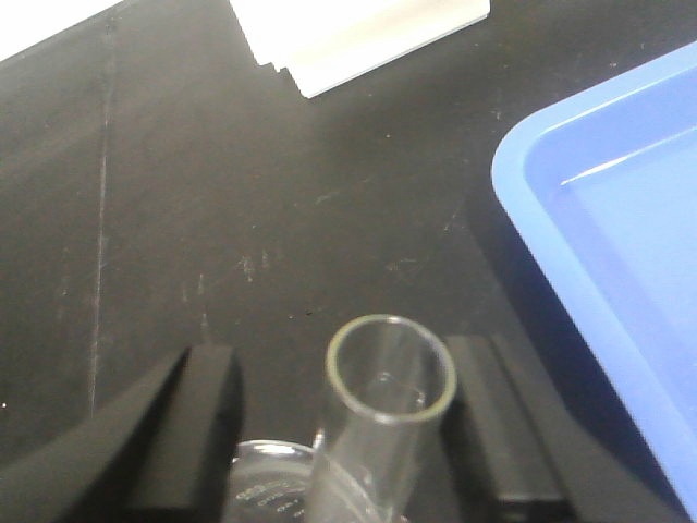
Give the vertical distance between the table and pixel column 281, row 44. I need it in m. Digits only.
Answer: 0.063
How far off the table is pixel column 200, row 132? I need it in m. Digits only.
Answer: 0.000
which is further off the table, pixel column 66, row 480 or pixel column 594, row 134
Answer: pixel column 66, row 480
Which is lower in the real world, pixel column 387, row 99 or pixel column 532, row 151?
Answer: pixel column 387, row 99
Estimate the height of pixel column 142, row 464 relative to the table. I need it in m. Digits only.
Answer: 0.151
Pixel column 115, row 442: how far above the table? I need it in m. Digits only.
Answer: 0.157
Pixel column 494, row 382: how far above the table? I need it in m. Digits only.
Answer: 0.124
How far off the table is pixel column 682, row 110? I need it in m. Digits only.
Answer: 0.016
